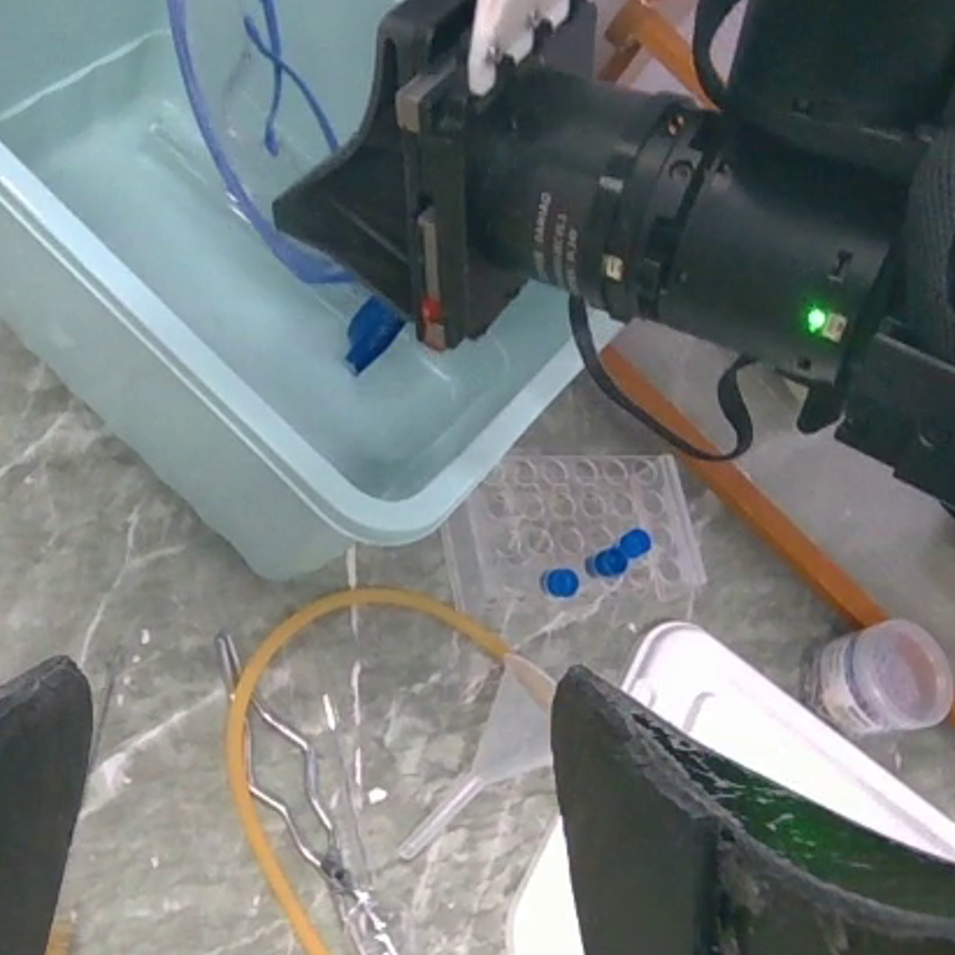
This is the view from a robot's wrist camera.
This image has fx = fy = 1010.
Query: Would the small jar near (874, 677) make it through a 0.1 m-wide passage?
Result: yes
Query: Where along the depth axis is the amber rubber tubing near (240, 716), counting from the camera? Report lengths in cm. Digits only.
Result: 44.6
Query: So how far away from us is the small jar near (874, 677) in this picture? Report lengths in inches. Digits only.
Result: 21.0
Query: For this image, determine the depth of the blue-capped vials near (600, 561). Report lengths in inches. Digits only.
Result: 17.9
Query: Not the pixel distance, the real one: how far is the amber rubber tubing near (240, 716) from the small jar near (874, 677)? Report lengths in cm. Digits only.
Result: 34.0
